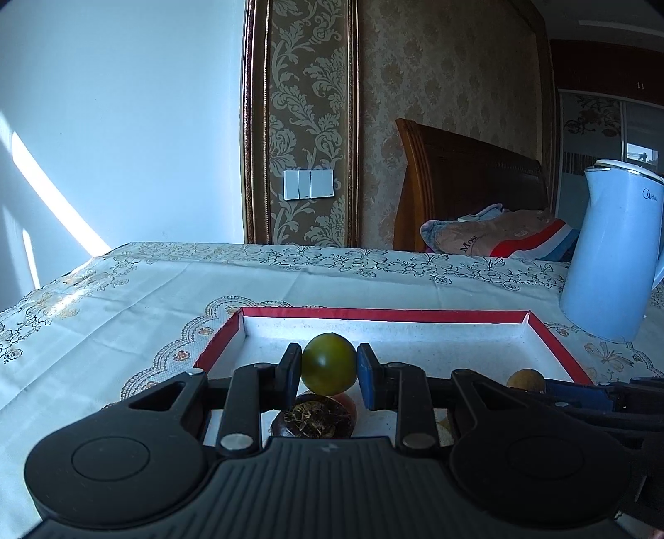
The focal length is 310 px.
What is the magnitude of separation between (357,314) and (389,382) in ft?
0.653

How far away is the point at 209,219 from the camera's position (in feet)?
2.777

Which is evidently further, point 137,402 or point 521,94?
point 521,94

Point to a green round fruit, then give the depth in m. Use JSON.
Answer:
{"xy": [328, 364], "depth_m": 0.144}

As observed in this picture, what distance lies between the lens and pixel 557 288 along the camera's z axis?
0.430 meters

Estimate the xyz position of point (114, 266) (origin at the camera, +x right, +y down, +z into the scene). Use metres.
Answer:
(-0.421, -0.019, 0.506)

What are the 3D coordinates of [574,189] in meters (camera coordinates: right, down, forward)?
(2.692, -0.950, 2.511)

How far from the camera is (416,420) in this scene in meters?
0.068

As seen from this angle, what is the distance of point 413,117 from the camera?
116.4 cm

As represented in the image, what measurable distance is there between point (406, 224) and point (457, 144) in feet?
1.705

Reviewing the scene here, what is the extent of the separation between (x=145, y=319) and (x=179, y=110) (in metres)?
0.649

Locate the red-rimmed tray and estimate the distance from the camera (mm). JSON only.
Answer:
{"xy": [386, 315], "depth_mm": 303}

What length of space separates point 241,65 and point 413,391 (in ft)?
2.952

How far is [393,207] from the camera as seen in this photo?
1.237 metres

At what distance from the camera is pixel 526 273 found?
0.499 meters

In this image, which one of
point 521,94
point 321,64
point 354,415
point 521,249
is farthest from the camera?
point 521,94

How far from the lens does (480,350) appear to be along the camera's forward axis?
0.285 m

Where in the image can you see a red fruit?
(346, 404)

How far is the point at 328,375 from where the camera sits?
143 mm

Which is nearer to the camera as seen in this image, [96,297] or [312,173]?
[96,297]
